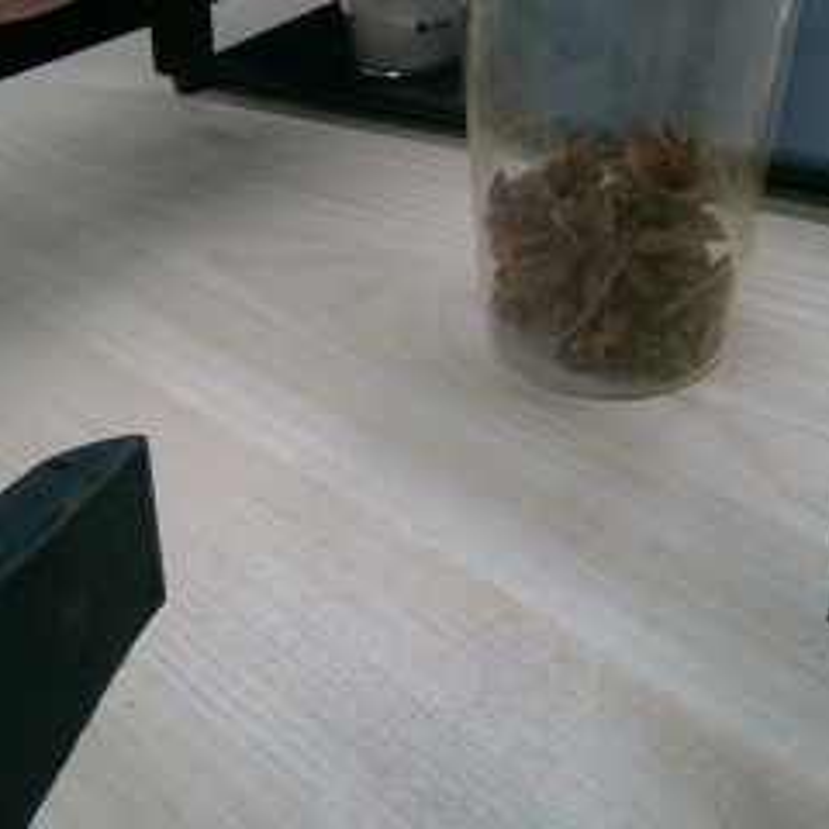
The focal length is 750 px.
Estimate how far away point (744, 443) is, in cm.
16.7
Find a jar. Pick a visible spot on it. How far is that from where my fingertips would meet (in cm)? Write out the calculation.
Where the fingertips would meet: at (483, 472), depth ~ 11.2 cm
Jar: at (620, 88), depth ~ 14.0 cm
Ahead = object depth - fingertip depth = 14.0 - 11.2 = 2.8 cm
Right of the fingertips ~ 2.8 cm
Down from the fingertips ~ -7.0 cm
Straight-line distance = sqrt(ahead**2 + right**2 + down**2) = sqrt(2.8**2 + 2.8**2 + (-7.0)**2) = 8.0 cm
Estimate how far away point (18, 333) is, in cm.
23.0
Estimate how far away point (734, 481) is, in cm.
15.9
